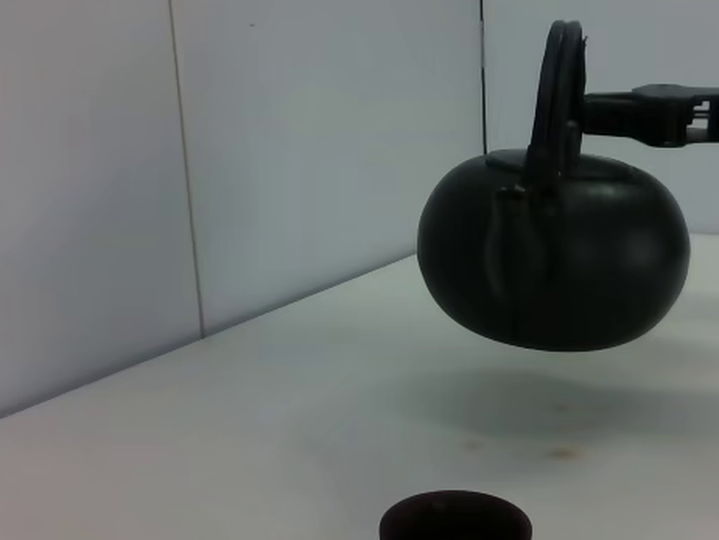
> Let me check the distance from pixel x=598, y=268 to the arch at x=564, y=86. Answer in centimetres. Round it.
My estimate is 8 cm.
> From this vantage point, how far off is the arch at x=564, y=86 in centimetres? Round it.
I'd estimate 41 cm.
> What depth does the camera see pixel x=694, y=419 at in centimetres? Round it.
Around 47 cm.
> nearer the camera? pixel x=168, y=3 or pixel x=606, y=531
It's pixel x=606, y=531.
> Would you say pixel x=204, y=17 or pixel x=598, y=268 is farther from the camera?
Farther: pixel x=204, y=17
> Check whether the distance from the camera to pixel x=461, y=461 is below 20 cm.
no
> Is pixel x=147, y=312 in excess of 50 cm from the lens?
yes
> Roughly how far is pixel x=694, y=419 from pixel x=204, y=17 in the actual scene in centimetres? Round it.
I get 40 cm.
